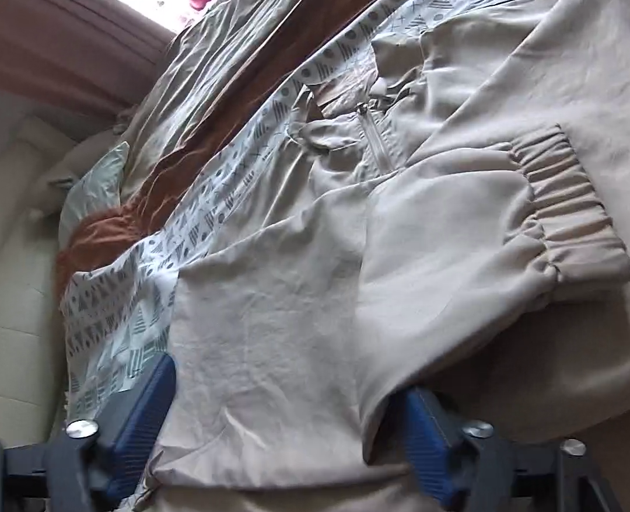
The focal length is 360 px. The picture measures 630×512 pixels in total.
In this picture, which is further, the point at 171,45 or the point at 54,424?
the point at 171,45

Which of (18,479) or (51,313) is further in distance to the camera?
(51,313)

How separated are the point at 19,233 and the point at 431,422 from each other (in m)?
1.447

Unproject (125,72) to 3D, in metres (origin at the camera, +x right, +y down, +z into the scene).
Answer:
(-0.697, -0.709, 1.149)

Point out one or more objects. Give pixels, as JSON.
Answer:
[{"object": "zipper", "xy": [377, 139]}]

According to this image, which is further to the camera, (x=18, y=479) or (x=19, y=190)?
(x=19, y=190)

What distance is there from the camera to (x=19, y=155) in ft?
3.934

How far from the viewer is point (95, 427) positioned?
0.068 m

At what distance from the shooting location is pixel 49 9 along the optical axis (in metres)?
0.866

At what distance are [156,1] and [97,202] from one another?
3.093ft

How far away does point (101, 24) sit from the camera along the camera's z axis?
97.7cm

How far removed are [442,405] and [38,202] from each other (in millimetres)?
1337

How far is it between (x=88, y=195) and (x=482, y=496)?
1.042 meters

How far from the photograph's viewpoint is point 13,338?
0.822 metres

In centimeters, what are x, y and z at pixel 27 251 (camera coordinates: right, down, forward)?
(-97.8, -2.6, 99.8)

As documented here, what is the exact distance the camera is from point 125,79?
46.22 inches

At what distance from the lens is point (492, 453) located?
0.067 meters

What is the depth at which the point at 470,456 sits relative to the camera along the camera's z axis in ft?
0.232
